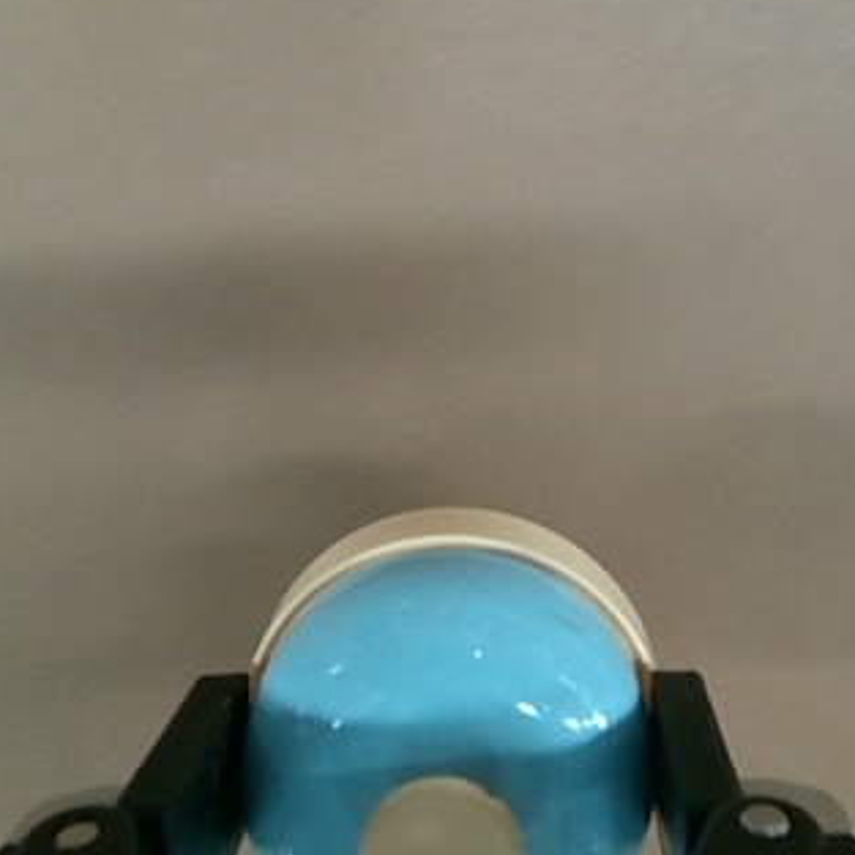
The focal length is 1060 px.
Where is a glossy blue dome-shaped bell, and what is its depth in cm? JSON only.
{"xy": [446, 774], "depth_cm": 12.7}
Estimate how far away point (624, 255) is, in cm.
23.9
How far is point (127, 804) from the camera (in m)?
0.119
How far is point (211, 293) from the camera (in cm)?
24.4
